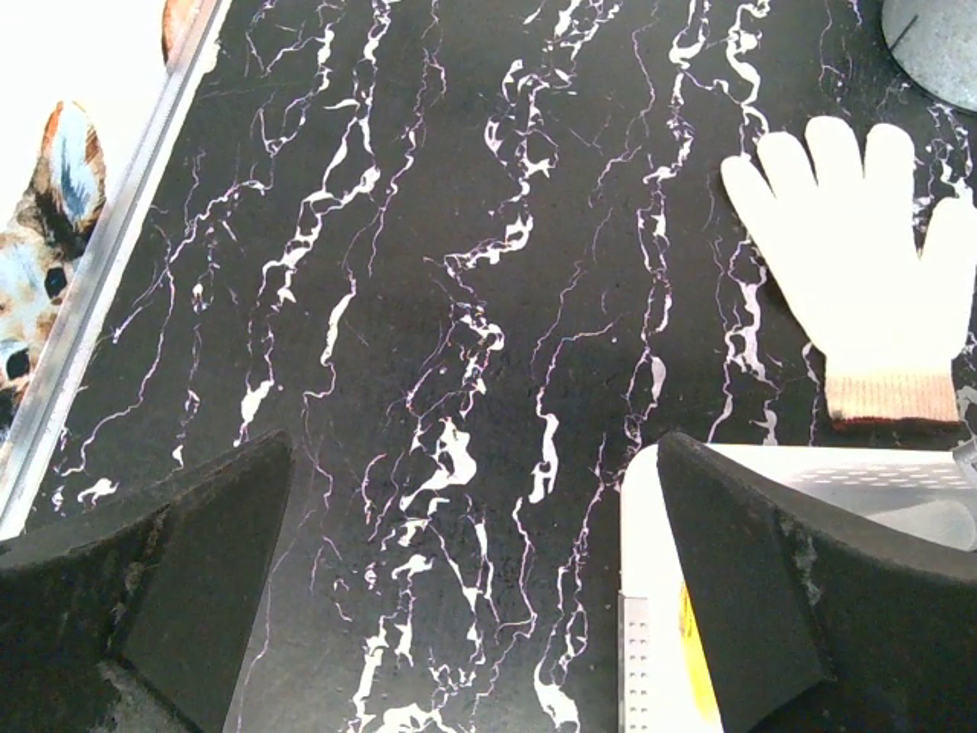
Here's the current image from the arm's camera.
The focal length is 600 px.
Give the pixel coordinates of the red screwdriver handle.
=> Not in the image
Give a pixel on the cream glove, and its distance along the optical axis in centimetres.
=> (855,260), 36.6 cm
